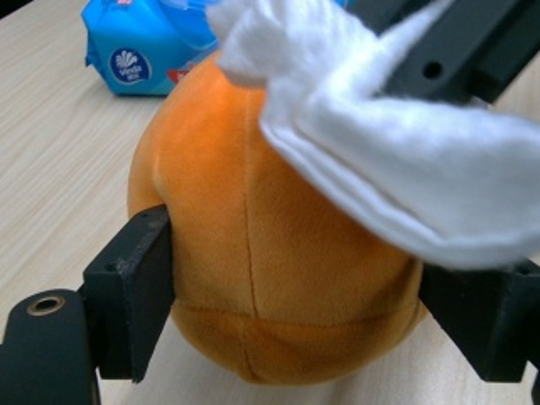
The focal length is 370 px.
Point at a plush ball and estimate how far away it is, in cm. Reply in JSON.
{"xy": [296, 304], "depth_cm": 7.7}
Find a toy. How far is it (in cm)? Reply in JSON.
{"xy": [304, 240], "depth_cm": 7.3}
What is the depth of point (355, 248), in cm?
7.4
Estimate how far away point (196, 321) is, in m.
0.085
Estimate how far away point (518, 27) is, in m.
0.061
